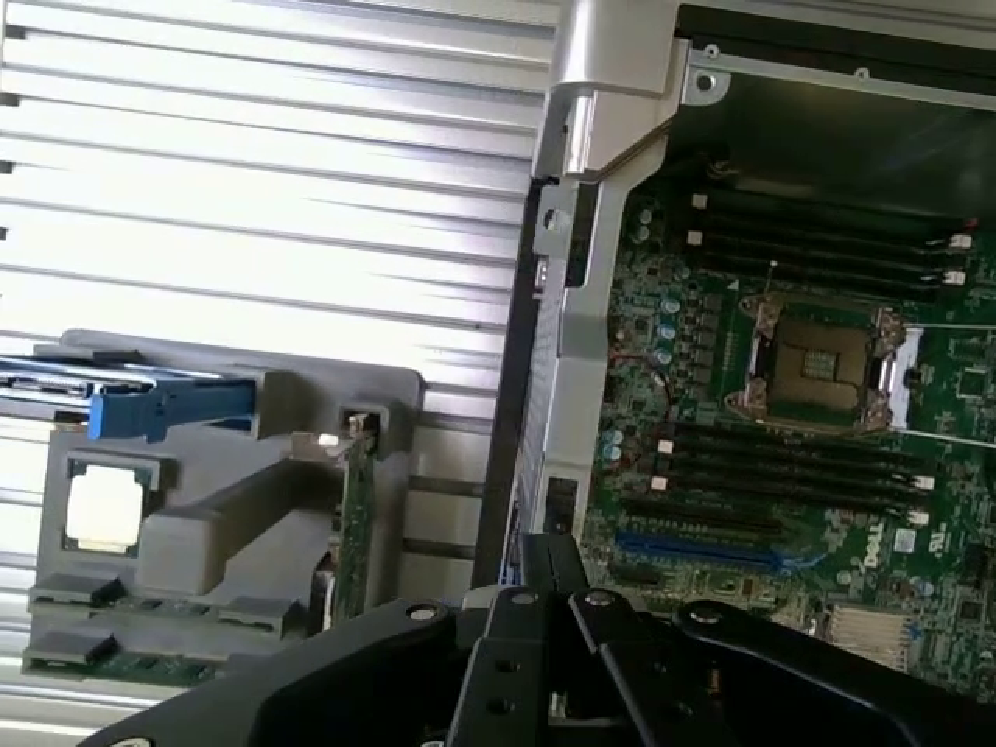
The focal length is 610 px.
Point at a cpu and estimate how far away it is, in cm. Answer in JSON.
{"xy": [105, 508], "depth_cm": 34.8}
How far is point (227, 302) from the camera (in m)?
0.369
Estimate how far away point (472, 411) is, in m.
0.372
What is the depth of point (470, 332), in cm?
37.0
